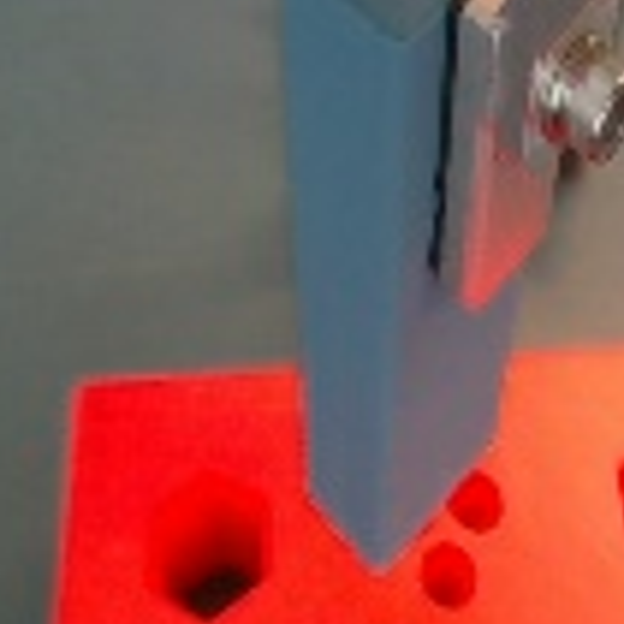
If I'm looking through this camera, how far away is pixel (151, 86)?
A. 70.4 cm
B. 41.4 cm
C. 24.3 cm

B.

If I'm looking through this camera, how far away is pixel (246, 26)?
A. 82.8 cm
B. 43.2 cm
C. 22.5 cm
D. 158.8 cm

B.

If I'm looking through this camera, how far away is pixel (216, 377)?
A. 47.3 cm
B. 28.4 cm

B.

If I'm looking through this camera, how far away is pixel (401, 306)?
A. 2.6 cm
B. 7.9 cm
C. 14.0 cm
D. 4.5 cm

C.

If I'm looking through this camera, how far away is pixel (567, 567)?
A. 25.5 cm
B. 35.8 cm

A.

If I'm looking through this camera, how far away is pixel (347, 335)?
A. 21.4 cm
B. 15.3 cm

B.

